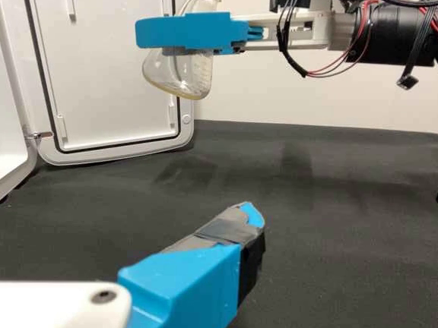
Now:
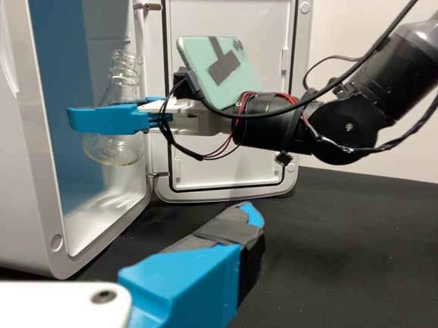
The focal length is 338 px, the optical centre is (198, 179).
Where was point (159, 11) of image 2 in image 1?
out of view
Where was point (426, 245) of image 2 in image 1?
[305, 179]
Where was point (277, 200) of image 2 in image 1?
[177, 153]
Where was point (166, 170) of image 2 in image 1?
[48, 129]
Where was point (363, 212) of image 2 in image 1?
[254, 157]
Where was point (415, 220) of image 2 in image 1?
[298, 159]
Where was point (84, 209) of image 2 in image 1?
out of view
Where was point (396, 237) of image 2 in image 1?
[280, 175]
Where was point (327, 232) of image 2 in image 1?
[219, 178]
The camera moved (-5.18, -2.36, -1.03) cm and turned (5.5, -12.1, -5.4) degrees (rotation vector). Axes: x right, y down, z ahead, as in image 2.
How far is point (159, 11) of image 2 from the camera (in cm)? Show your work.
Same point in image 1: out of view, so can't triangulate
Estimated depth ≈ 49.1 cm
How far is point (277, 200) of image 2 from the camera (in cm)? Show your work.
Same point in image 1: (177, 153)
Lens distortion: small
With the camera's turn undone = (177, 153) rotated by (-5.5, 12.1, 5.4) degrees = (250, 187)
Parallax in x = 250 − 277 = -27 px
Pixels from centre = 250 − 198 = 52 px
Depth = (focal length × move right − pixels from centre × move ahead) / parallax = (338 × (-5.18) − 52 × (-1.03)) / (-27) = (-1750.84 − (-53.56)) / (-27) = -1697.28 / (-27) = 62.9 cm
